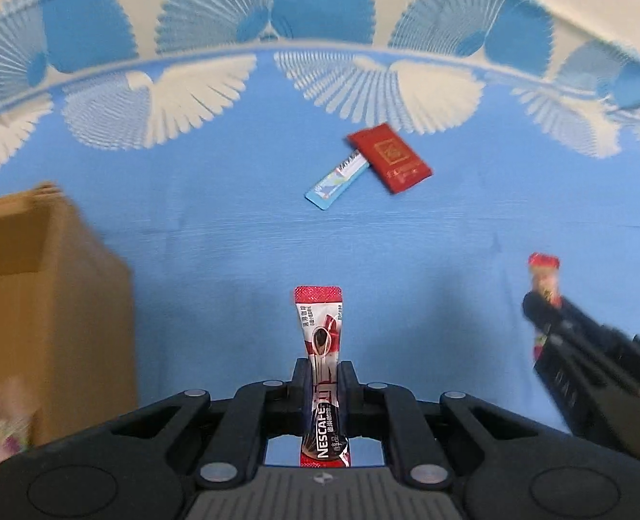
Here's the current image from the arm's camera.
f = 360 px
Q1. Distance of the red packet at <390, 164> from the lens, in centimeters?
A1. 33.6 centimeters

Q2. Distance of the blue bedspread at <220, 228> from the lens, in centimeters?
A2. 30.8 centimeters

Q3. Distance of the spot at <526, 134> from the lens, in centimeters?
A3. 38.7 centimeters

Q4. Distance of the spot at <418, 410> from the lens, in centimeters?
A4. 8.2 centimeters

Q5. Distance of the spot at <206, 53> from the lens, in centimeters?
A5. 38.4 centimeters

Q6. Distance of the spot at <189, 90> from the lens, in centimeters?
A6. 37.5 centimeters

